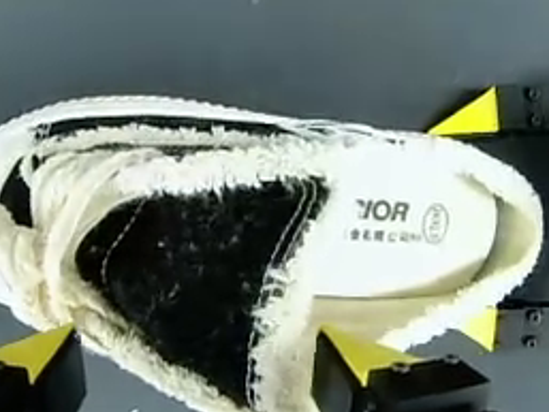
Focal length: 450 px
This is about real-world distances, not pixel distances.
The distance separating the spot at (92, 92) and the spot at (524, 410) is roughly 309mm.
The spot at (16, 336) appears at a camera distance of 218mm.
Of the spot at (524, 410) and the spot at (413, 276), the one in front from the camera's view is the spot at (413, 276).
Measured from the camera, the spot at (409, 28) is 199mm away.
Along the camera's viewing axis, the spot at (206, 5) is 196mm out.
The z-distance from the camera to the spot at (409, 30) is 199mm.
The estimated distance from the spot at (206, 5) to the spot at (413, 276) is 154mm.
